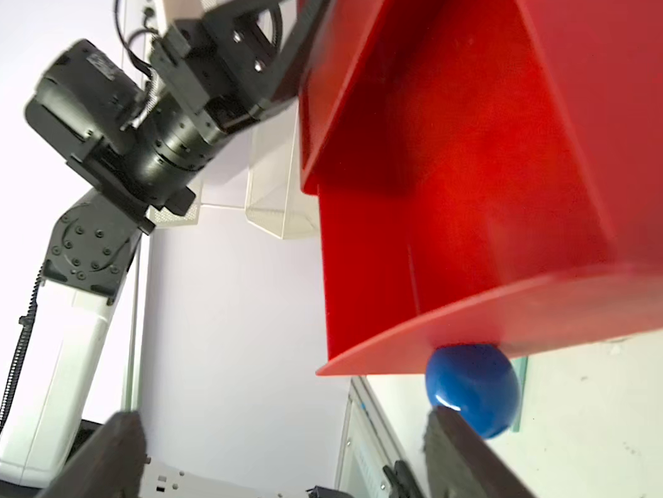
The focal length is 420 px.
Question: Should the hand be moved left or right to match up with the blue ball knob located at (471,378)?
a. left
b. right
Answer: b.

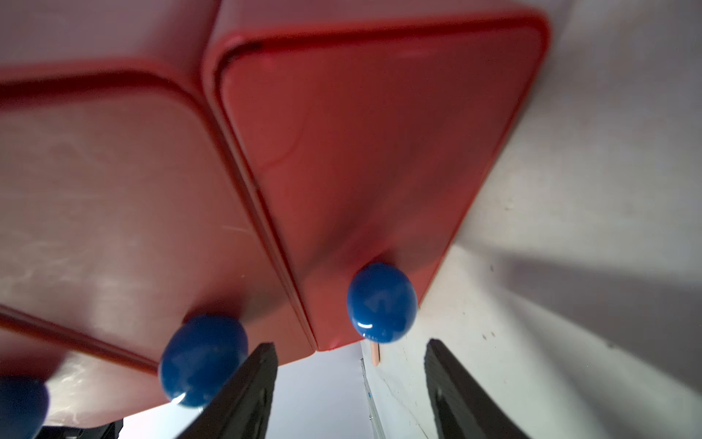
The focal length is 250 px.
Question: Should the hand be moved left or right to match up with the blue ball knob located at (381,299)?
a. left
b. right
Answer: b.

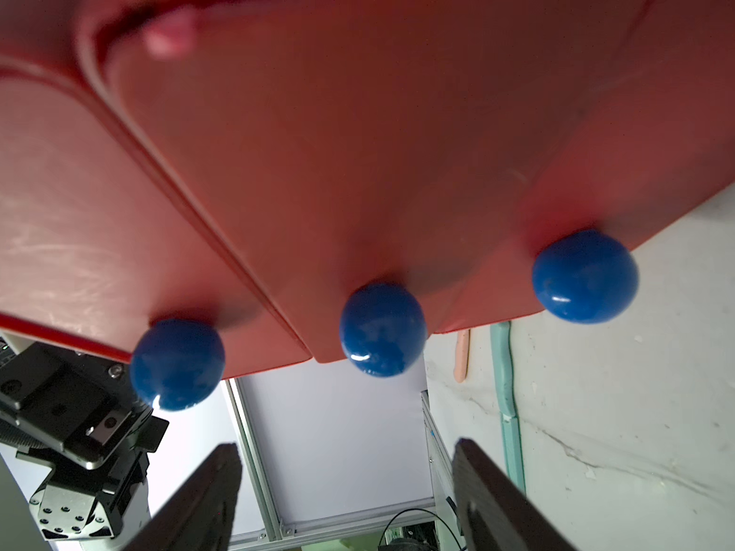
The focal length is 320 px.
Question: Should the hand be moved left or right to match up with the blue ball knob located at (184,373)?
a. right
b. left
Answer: b.

